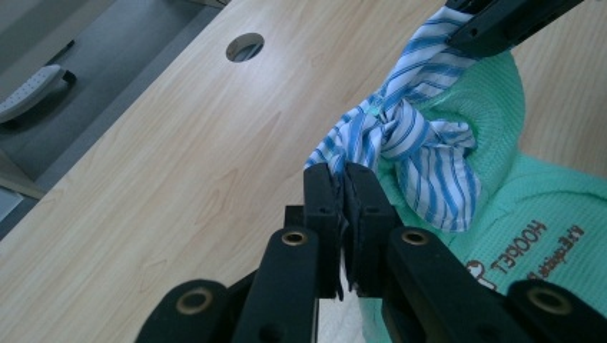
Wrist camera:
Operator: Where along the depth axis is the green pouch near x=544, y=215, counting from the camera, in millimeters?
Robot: About 201 millimeters.
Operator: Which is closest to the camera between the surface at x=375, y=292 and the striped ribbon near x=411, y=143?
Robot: The surface at x=375, y=292.
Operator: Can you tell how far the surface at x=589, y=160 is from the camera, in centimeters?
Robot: About 21.6 centimeters.
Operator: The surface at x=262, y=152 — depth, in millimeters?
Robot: About 291 millimeters.
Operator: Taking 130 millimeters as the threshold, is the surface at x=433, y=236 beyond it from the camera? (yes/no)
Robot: No.
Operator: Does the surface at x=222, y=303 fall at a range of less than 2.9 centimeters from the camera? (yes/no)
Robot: No.
